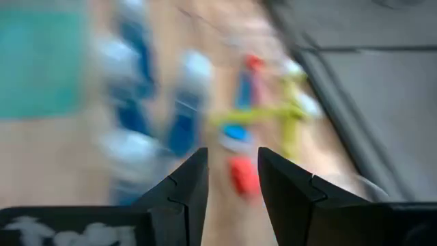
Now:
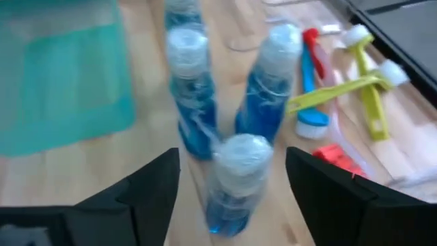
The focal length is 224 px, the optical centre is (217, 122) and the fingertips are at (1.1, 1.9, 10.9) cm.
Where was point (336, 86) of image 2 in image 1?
[261, 110]
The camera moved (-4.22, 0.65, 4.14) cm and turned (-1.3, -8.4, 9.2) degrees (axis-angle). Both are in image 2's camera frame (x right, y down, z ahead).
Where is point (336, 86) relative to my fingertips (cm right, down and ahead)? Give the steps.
Same point in image 1: (261, 110)
Lens distortion: small
Corrected for the turn = (261, 110) rotated by (1.3, 8.4, -9.2) degrees = (293, 94)
Disparity in x = 293 - 336 = -43 px
Pixels from centre = 293 - 217 = 76 px
Depth = (focal length * move right - pixels from centre * move ahead) / disparity = (224 * (-4.22) - 76 * 4.14) / (-43) = (-945.28 - 314.64) / (-43) = -1259.92 / (-43) = 29.3 cm
Right of the camera ~ 15.8 cm
Down from the camera ~ -4.8 cm
From the fingertips = (right, down, depth) - fingertips = (15.8, -4.8, 29.3) - (1.1, 1.9, 10.9) = (14.7, -6.7, 18.4) cm
Between the fingers? no
